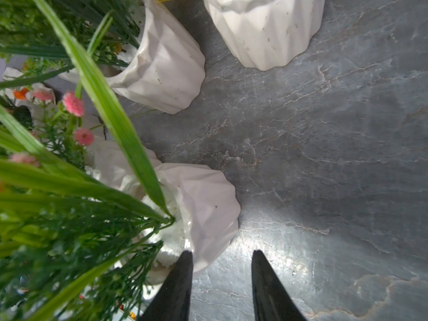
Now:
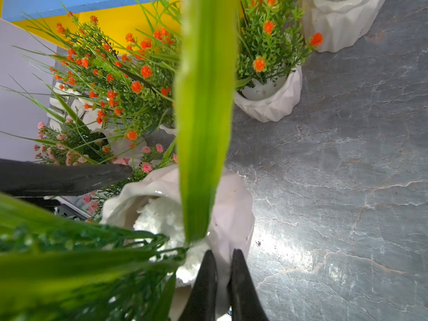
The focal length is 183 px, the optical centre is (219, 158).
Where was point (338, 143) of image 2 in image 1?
[395, 84]
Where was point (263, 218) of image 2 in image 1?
[271, 223]
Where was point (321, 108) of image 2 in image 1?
[358, 32]
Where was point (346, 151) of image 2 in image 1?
[412, 96]
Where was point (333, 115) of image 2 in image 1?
[382, 38]
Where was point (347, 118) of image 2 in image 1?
[410, 39]
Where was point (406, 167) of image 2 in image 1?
out of view
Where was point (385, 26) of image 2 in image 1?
out of view
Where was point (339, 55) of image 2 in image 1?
out of view
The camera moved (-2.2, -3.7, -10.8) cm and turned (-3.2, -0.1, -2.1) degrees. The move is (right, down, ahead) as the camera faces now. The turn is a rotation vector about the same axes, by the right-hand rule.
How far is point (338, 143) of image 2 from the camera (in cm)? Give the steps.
In image 1: (395, 84)
Lens distortion: small, but non-square pixels can throw off triangulation
Estimated depth ≈ 24.4 cm
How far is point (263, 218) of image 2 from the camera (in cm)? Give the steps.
In image 1: (271, 223)
Lens distortion: small
Without the rotation = (271, 223) rotated by (3.2, 0.1, 2.1) degrees = (268, 214)
Parallax in x = 268 − 263 = 5 px, too small to triangulate
Estimated depth ≈ 28.1 cm
